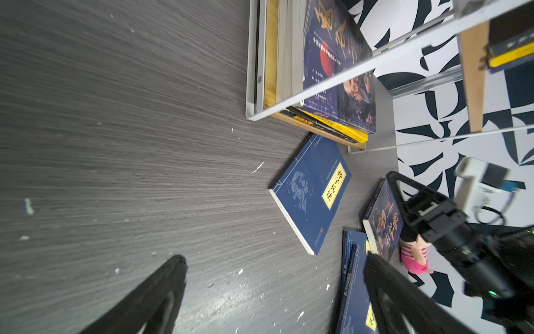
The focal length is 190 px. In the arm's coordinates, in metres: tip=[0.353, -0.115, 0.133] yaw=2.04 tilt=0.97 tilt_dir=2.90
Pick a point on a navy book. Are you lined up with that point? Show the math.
Navy book: pixel (306, 193)
Going straight down, the gripper lands at: (188, 236)
Gap right in the picture ~ 0.178 m
Gap up in the picture ~ 0.043 m
Picture right, in the arm's axes = (cos(yaw), sin(yaw)) = (cos(2.04), sin(2.04)) = (-0.452, 0.892)
Picture up, in the arm's axes = (-sin(yaw), cos(yaw)) = (-0.892, -0.452)
Move = gap right * picture right + gap up * picture up = 0.178 * (-0.452, 0.892) + 0.043 * (-0.892, -0.452) = (-0.119, 0.139) m
Goal = tip + move = (0.353, -0.115) + (-0.119, 0.139) = (0.234, 0.024) m
Length of the move = sqrt((-0.119)**2 + 0.139**2) = 0.183 m
Lined up (within 0.02 m)? 0.183 >= 0.02, so no
